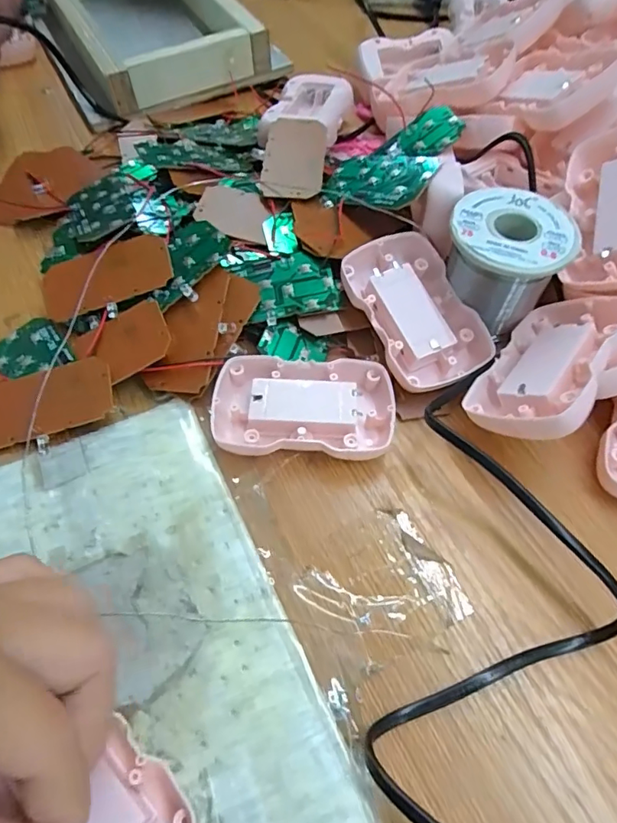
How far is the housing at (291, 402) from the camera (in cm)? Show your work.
Edges: (210, 406), (396, 414)
True size ≈ 9.5 cm
Size in pixels = √((396 - 210)² + (414 - 406)²) = 186 px
Focal length ≈ 510 px
Distance from the camera = focal length × true size / size in pixels = 510 × 9.5 / 186 = 26.0 cm
